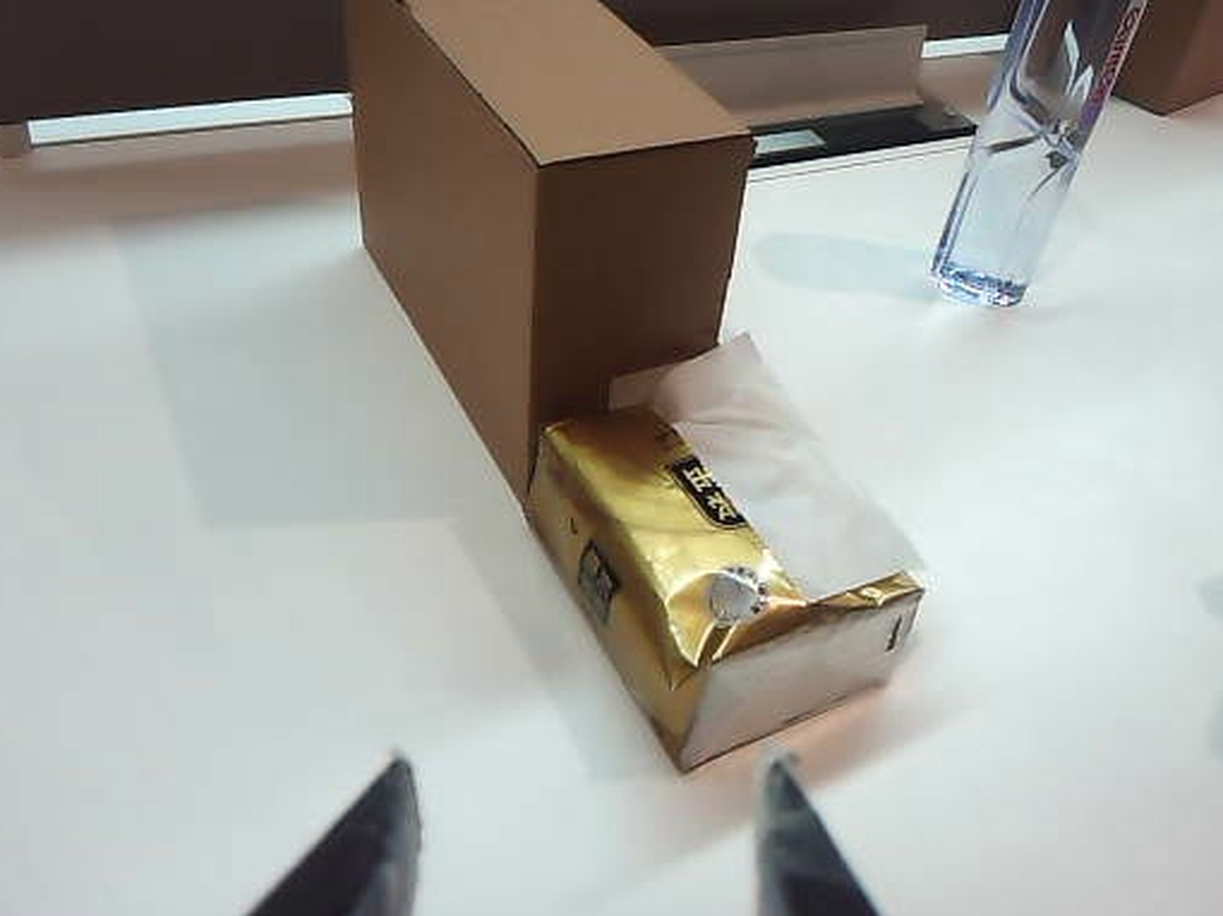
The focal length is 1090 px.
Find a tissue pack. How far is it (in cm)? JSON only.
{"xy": [725, 651], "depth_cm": 36.6}
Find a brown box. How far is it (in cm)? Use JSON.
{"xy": [555, 183], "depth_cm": 38.3}
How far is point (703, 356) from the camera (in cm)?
47.0
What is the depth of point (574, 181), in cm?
38.6
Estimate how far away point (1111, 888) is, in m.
0.38
